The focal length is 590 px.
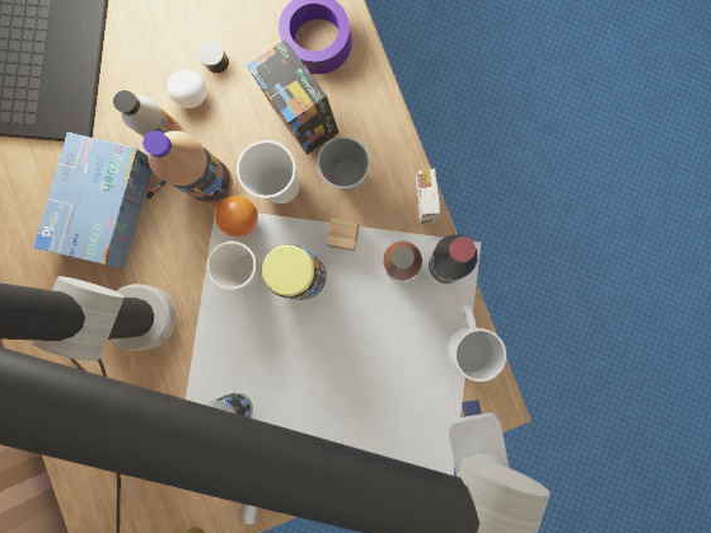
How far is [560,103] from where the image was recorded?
5.878ft

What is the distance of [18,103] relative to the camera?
38.74 inches

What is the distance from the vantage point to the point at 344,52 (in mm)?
935

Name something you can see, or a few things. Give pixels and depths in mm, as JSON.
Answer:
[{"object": "cup", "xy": [269, 172], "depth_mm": 949}, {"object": "box", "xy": [94, 201], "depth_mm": 908}, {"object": "jar", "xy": [294, 272], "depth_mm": 812}]

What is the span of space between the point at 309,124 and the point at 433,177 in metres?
0.190

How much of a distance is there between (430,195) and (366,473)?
49.4cm

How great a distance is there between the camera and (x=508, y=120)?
1.800 meters

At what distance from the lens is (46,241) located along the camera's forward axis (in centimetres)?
90.9

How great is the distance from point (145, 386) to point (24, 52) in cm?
55.3

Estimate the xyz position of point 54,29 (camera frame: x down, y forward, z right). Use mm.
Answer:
(-371, 991, -465)

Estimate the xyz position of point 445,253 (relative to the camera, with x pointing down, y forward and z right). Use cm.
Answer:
(-1.7, 75.2, 11.9)

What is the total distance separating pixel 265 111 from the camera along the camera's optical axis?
3.175ft

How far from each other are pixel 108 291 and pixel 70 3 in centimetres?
51.4

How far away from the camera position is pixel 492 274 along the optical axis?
5.795 ft

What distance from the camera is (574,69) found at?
1.797 metres
